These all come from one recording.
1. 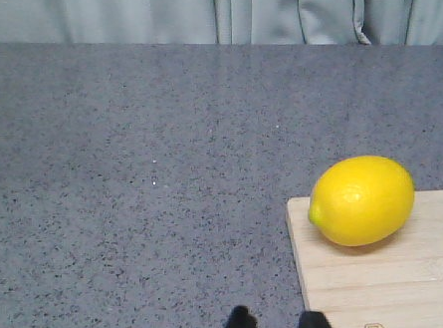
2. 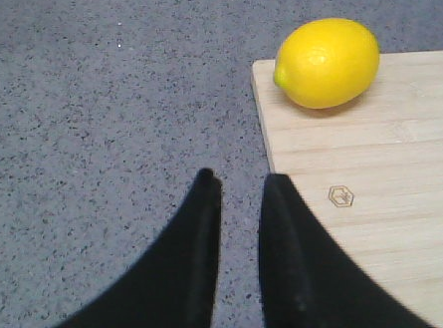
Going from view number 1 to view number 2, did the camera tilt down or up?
down
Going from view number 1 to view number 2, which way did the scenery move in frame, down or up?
up
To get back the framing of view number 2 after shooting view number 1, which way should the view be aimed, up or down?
down
